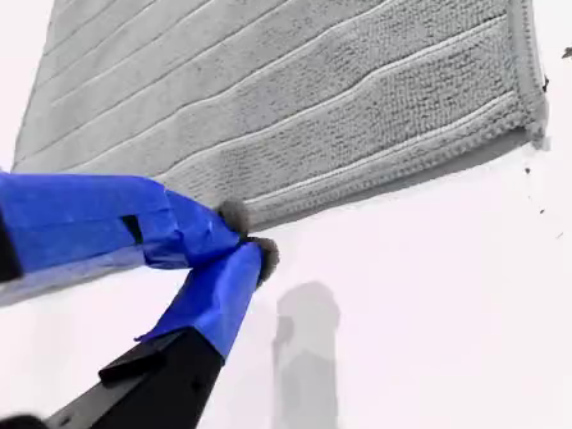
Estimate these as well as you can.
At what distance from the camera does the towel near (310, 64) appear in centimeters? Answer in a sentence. It's 18.9 centimetres away.
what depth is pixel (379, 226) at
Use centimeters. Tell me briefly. Depth: 15.5 centimetres.
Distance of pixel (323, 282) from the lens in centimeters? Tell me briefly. Maybe 16.2 centimetres.
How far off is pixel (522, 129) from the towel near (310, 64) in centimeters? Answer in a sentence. That's roughly 7.8 centimetres.
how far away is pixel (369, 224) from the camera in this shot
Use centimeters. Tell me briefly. 15.7 centimetres or so.
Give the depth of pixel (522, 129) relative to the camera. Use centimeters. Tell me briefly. Roughly 13.6 centimetres from the viewpoint.
